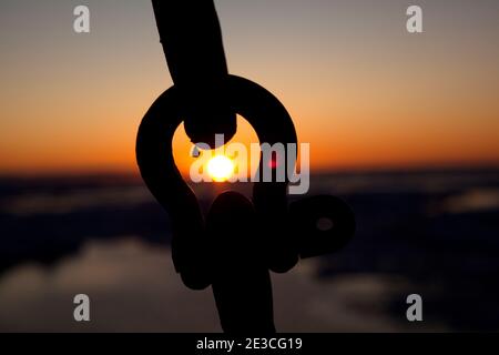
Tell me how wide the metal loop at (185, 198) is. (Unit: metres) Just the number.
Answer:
0.056
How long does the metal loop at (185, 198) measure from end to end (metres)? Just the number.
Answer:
0.083
